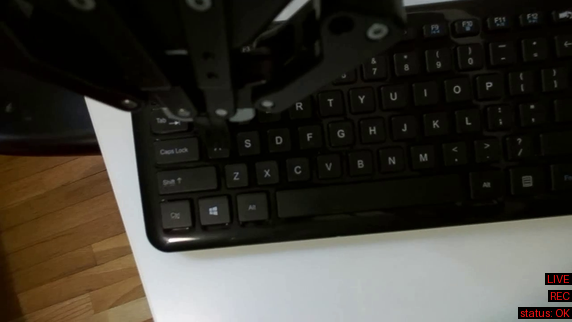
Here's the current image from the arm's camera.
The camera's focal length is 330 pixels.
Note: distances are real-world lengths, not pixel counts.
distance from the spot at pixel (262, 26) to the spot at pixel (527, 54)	7.4 inches
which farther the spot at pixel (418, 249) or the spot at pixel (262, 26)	the spot at pixel (418, 249)
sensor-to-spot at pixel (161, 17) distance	3.3 inches
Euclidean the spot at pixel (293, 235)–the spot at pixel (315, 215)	0.7 inches
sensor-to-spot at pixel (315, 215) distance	7.9 inches
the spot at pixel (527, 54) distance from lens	7.7 inches
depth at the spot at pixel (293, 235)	8.0 inches
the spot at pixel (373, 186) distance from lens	7.8 inches
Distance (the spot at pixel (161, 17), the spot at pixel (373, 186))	6.0 inches
